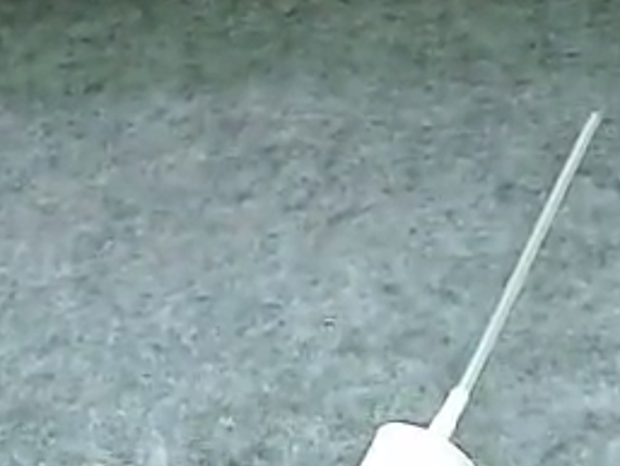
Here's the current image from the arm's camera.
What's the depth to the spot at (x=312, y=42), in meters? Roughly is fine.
roughly 0.36 m
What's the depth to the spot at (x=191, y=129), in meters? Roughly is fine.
roughly 0.34 m
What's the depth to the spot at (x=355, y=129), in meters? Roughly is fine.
roughly 0.33 m
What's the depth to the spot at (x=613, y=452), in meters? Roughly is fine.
roughly 0.24 m
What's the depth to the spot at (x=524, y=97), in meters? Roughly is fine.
roughly 0.33 m
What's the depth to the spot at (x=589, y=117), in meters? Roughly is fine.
roughly 0.32 m
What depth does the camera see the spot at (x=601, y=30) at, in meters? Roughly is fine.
roughly 0.34 m
